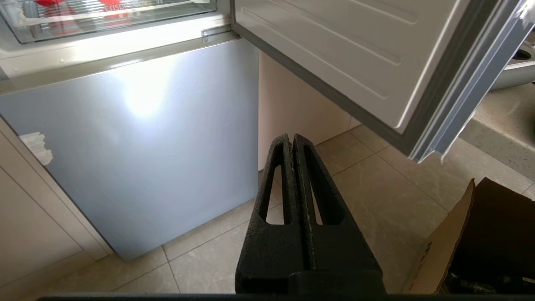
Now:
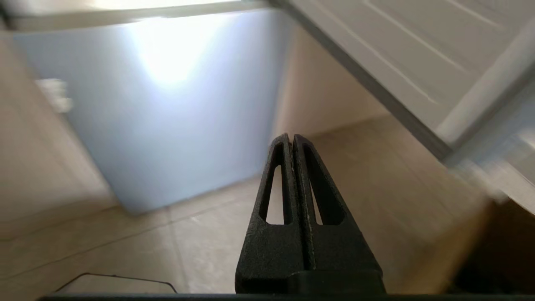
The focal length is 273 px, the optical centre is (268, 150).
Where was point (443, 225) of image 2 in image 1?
[439, 220]
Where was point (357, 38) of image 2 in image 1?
[313, 53]
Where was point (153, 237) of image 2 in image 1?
[152, 279]
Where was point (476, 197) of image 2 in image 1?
[465, 186]
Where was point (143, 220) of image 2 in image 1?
[140, 264]
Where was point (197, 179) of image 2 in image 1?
[190, 213]
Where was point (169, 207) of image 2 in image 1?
[165, 246]
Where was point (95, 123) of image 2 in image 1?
[79, 171]
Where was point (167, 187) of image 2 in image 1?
[160, 225]
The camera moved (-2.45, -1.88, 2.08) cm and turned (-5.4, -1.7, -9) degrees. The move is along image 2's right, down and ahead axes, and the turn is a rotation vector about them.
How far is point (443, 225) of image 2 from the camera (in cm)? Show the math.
In image 1: (439, 220)
Lens distortion: small
Without the rotation = (439, 220) rotated by (5.4, 1.7, 9) degrees = (435, 220)
Disparity in x = 435 - 443 = -8 px, too small to triangulate
Estimated depth ≈ 121.9 cm
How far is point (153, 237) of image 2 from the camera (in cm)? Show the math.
In image 1: (152, 279)
Lens distortion: small
Without the rotation = (152, 279) rotated by (5.4, 1.7, 9) degrees = (149, 230)
Disparity in y = 230 - 237 = -7 px, too small to triangulate
Estimated depth ≈ 107.2 cm
